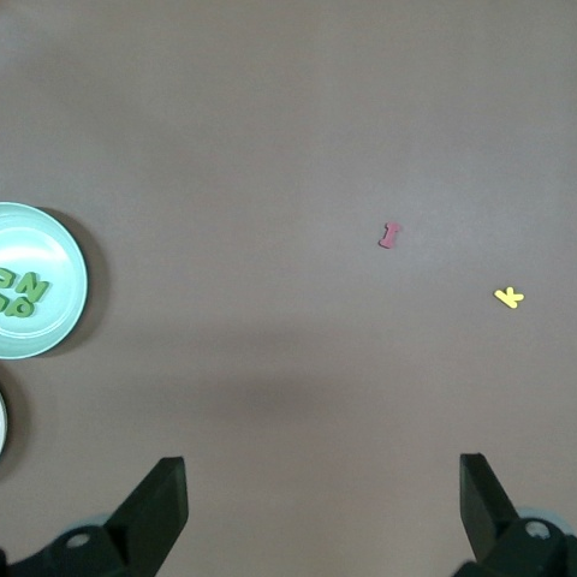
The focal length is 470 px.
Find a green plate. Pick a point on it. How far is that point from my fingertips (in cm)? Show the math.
Where the fingertips would meet: at (324, 459), depth ≈ 16.4 cm
Green plate: at (28, 277), depth ≈ 59.9 cm
Ahead = object depth − fingertip depth = 59.9 − 16.4 = 43.5 cm
Right of the fingertips ≈ -41.4 cm
Down from the fingertips ≈ -7.7 cm
Total distance = √(ahead² + right² + down²) = √(43.5² + (-41.4)² + (-7.7)²) = 60.5 cm
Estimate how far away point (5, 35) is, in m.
0.591
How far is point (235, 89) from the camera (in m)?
0.598
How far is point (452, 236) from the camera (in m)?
0.610
